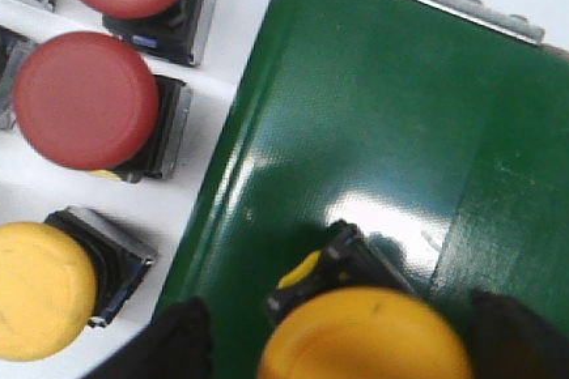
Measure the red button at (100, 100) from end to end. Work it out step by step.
Physical size ≈ 3.8 cm
Edge pixels: (13, 100), (157, 100)
Size in the image = 157 - 13 = 144 px
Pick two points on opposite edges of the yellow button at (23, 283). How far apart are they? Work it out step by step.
Physical size ≈ 3.7 cm
Edge pixels: (23, 222), (23, 360)
Size in the image = 360 - 222 = 138 px
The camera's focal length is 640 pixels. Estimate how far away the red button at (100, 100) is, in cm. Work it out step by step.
Depth = focal length * physical size / size in the image = 640 * 3.8 / 144 = 16.9 cm
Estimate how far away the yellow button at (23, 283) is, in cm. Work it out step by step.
Depth = focal length * physical size / size in the image = 640 * 3.7 / 138 = 17.2 cm
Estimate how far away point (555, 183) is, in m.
0.191
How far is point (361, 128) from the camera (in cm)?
18.7
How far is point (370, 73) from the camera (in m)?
0.187
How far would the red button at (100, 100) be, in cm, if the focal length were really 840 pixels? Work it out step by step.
Depth = focal length * physical size / size in the image = 840 * 3.8 / 144 = 22.2 cm
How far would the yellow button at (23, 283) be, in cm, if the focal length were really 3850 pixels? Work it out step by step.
Depth = focal length * physical size / size in the image = 3850 * 3.7 / 138 = 103.2 cm
